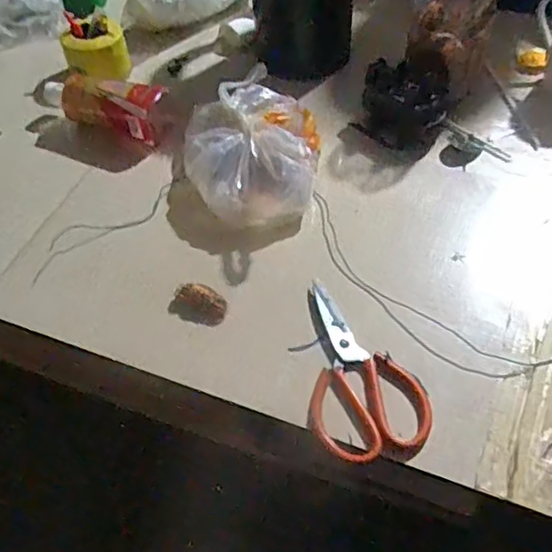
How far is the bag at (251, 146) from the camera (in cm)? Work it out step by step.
Opposite edges: (257, 64), (257, 227)
Real size ≈ 19.5 cm
Size in pixels = 227 - 64 = 163 px
Focal length ≈ 590 px
Depth = focal length × real size / size in pixels = 590 × 19.5 / 163 = 70.6 cm
